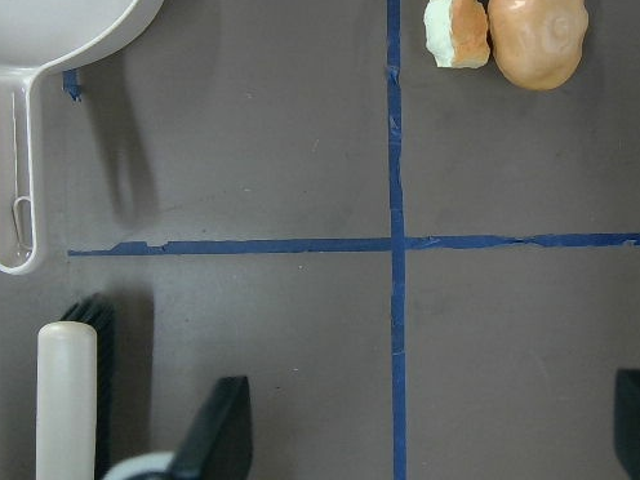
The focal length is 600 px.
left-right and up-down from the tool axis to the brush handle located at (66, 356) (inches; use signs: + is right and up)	(-9, -4)
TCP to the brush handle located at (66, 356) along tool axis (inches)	9
